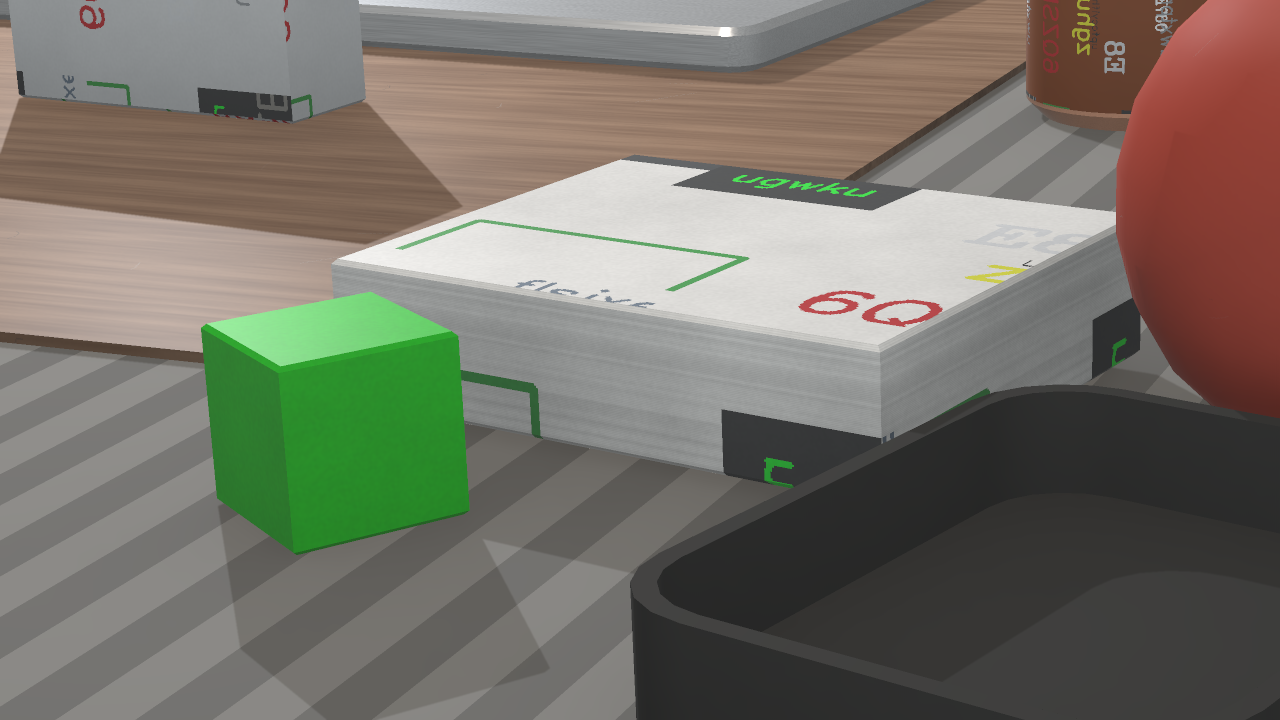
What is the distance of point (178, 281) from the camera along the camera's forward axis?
51.8cm

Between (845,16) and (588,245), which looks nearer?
(588,245)

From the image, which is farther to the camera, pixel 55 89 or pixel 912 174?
pixel 55 89

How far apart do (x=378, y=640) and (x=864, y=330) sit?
85 millimetres

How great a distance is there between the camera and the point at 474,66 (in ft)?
2.355

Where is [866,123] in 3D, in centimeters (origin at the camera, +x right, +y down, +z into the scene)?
(5.4, -5.6, 62.9)

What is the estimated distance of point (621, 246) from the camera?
434 millimetres

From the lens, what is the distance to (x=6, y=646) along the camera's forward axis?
352mm

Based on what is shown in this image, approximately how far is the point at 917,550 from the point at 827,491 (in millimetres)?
24

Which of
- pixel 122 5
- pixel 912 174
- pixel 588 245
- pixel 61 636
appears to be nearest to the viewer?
pixel 61 636

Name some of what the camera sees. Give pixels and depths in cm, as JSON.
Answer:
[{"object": "block", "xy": [336, 420], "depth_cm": 37.7}]

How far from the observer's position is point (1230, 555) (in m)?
0.357

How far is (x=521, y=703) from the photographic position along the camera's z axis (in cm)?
32.8

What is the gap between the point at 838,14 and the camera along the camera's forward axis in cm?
72.9

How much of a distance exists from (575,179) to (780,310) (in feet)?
0.313

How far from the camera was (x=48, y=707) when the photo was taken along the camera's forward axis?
333 millimetres

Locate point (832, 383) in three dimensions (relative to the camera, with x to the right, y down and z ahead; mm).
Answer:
(28, 3, 381)

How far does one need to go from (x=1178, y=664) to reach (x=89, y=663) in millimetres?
139
